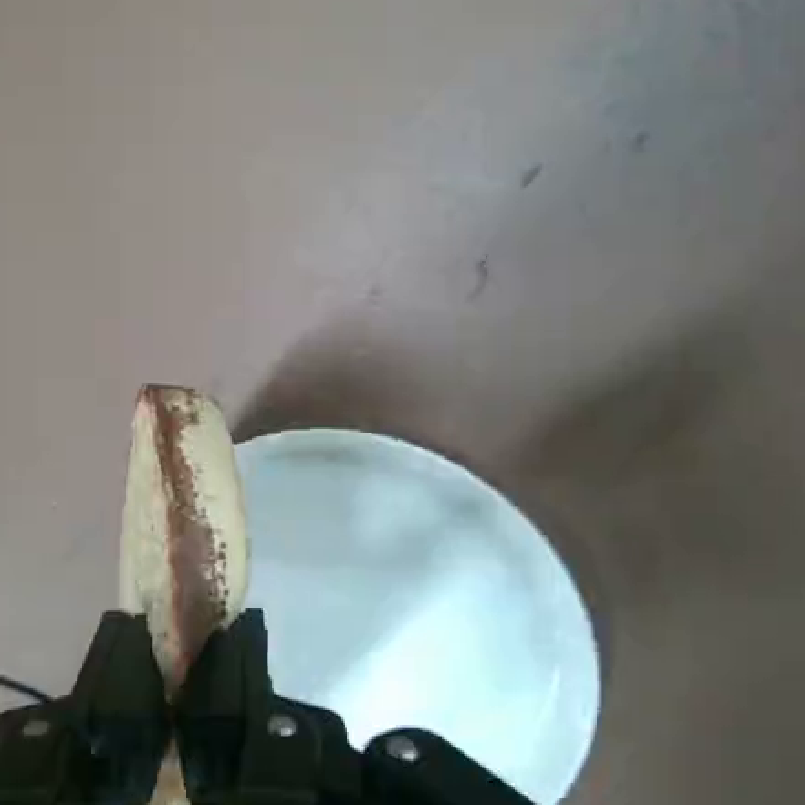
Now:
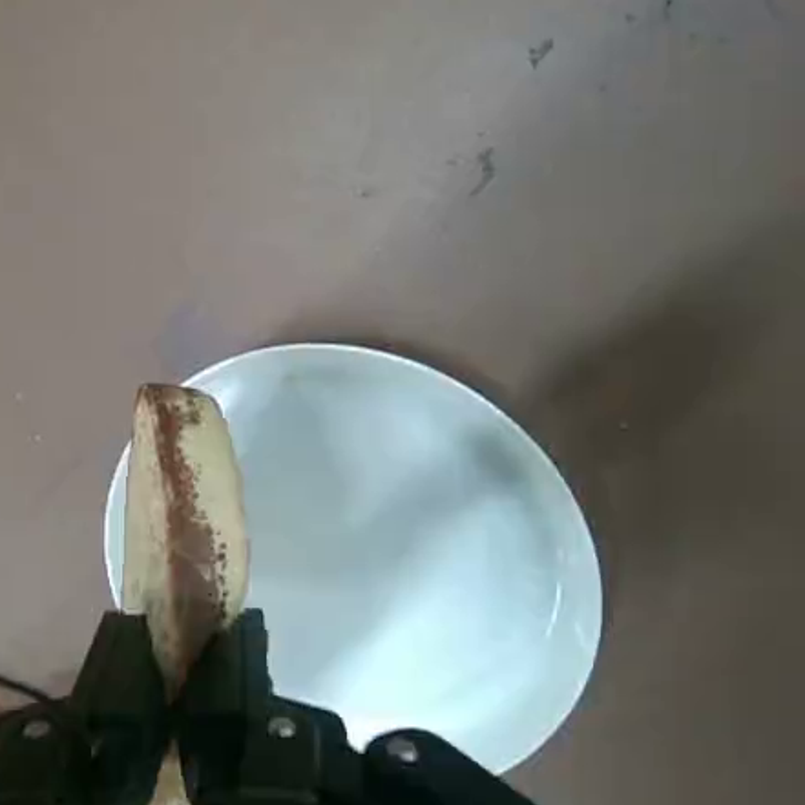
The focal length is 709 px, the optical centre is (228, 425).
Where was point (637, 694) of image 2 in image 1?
[635, 770]
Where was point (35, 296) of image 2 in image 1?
[54, 376]
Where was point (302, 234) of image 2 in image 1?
[306, 325]
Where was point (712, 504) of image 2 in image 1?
[698, 584]
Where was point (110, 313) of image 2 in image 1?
[125, 393]
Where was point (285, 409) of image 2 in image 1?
[291, 488]
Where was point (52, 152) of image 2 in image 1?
[74, 245]
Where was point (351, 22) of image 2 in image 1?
[351, 139]
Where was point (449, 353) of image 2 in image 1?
[445, 437]
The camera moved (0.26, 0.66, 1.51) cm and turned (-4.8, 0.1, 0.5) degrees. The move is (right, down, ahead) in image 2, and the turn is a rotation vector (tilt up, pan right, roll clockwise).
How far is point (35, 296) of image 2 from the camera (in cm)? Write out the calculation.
In image 1: (54, 376)
Lens distortion: small
With the camera's turn undone = (54, 376) rotated by (4.8, -0.1, -0.5) degrees = (50, 317)
Shift in y = 317 - 296 = 21 px
Pixels from centre = 317 - 425 = -108 px
Depth = (focal length × move down - pixels from centre × move ahead) / shift = (709 × 0.66 - (-108) × 1.51) / 21 = (467.94 - (-163.08)) / 21 = 631.02 / 21 = 30.0 cm
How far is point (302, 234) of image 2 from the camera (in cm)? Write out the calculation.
In image 1: (306, 325)
Lens distortion: small
With the camera's turn undone = (306, 325) rotated by (4.8, -0.1, -0.5) degrees = (305, 263)
Shift in y = 263 - 234 = 29 px
Pixels from centre = 263 - 425 = -162 px
Depth = (focal length × move down - pixels from centre × move ahead) / shift = (709 × 0.66 - (-162) × 1.51) / 29 = (467.94 - (-244.62)) / 29 = 712.56 / 29 = 24.6 cm
